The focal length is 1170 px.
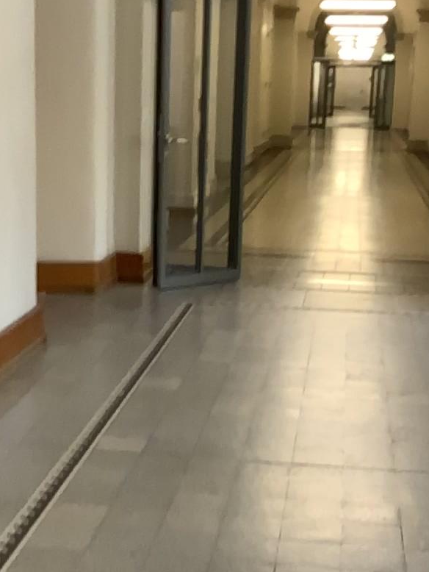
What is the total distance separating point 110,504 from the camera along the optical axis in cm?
404

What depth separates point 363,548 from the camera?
147 inches

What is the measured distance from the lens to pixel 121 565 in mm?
3545

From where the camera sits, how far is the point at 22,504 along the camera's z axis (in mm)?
4013

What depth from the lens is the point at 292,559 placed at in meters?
3.63

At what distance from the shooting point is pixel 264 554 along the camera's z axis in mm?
3664
